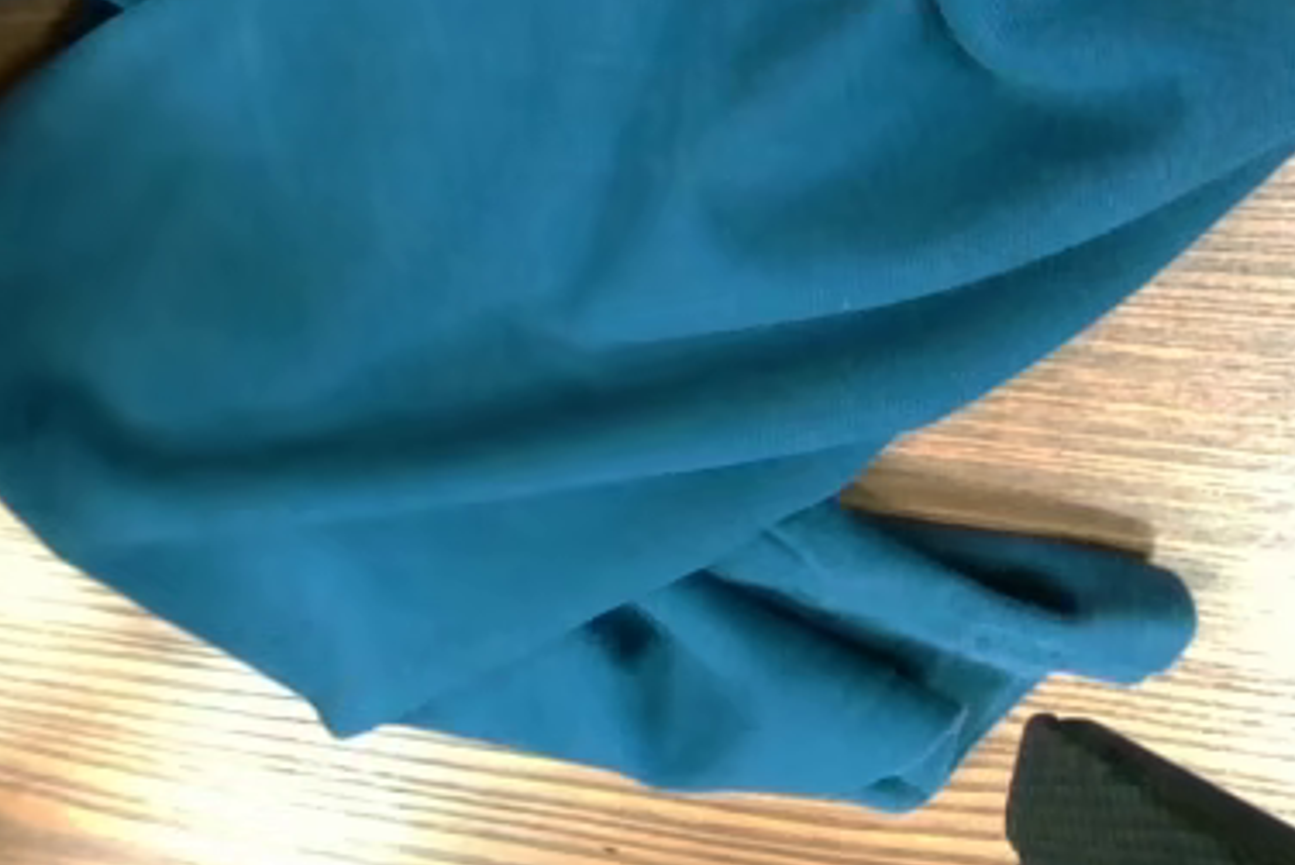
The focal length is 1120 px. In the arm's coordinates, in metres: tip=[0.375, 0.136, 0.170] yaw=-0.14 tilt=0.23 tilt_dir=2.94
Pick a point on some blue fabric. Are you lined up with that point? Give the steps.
Blue fabric: at (673, 80)
Going straight down, the gripper lands at: (673, 238)
Offset right in the image ≈ -0.002 m
Offset up in the image ≈ 0.030 m
Image right, in the arm's axes = (cos(yaw), sin(yaw)) = (cos(-0.14), sin(-0.14)) = (0.990, -0.140)
Image up, in the arm's axes = (-sin(yaw), cos(yaw)) = (0.140, 0.990)
Move = offset right × image right + offset up × image up = -0.002 × (0.990, -0.140) + 0.030 × (0.140, 0.990) = (0.002, 0.030) m
Goal = tip + move = (0.375, 0.136) + (0.002, 0.030) = (0.377, 0.166) m
Length of the move = √(0.002² + 0.030²) = 0.030 m
Lined up (within 0.02 m)? 0.030 ≥ 0.02, so no
